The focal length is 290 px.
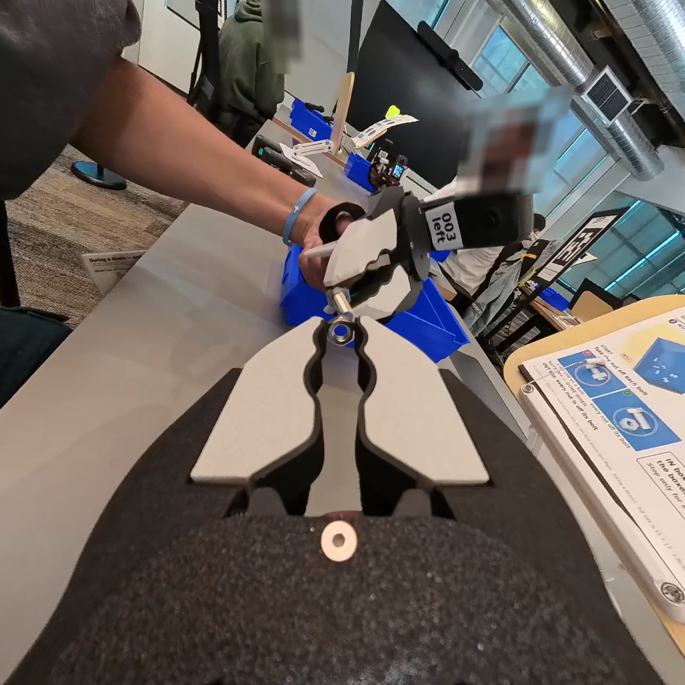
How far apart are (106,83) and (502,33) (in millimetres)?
5733

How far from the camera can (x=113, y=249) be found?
134.3 cm

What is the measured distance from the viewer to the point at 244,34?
1.600 m

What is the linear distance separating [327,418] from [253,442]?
27.1 cm

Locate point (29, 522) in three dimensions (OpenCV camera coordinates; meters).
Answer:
(-0.181, 0.104, 0.166)

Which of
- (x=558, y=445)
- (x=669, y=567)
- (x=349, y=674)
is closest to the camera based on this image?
(x=349, y=674)

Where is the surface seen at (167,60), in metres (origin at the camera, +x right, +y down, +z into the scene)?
(-2.182, -3.521, 3.584)

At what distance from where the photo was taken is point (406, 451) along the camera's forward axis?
69 mm

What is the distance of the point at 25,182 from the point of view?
0.240 m

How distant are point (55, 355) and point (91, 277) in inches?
18.80

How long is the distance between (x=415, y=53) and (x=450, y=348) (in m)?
3.889

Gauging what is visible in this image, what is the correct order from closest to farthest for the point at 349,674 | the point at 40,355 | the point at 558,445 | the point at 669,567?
the point at 349,674 → the point at 669,567 → the point at 558,445 → the point at 40,355

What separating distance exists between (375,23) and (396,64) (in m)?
0.374

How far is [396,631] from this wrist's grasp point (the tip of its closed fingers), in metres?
0.115

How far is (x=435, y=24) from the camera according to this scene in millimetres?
3615

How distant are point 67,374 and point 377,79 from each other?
3996 millimetres

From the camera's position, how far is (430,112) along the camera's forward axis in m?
3.277

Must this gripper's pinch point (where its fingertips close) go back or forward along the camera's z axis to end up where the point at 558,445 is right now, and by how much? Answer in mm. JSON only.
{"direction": "forward", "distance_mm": 160}

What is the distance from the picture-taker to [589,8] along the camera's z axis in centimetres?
331.1

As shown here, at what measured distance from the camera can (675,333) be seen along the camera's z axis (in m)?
0.326

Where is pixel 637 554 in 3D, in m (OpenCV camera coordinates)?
(0.235, 0.169, 0.229)

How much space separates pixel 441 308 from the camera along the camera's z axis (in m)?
0.542

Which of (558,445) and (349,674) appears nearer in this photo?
(349,674)

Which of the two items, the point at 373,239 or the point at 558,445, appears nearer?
the point at 373,239

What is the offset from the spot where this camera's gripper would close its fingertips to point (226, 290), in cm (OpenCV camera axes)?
(-16.2, -6.3, 25.8)

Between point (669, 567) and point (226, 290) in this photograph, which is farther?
point (226, 290)

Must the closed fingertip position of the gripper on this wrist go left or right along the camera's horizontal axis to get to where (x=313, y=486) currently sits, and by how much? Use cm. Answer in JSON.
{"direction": "left", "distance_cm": 2.7}
